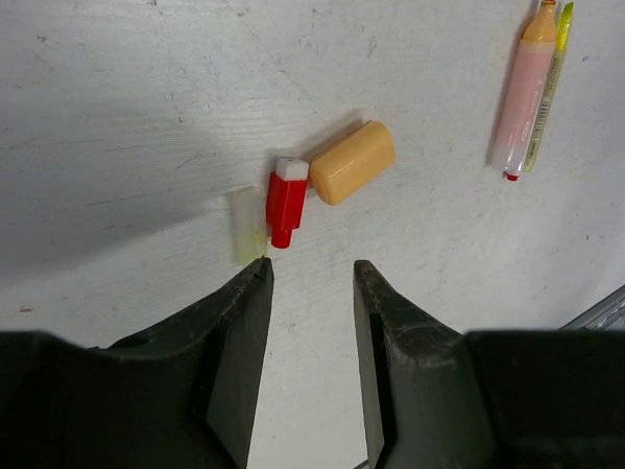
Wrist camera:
1. Could you estimate how far the yellow pen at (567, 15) is from the fingertips of the gripper?
a: 221 millimeters b: 451 millimeters c: 919 millimeters
a
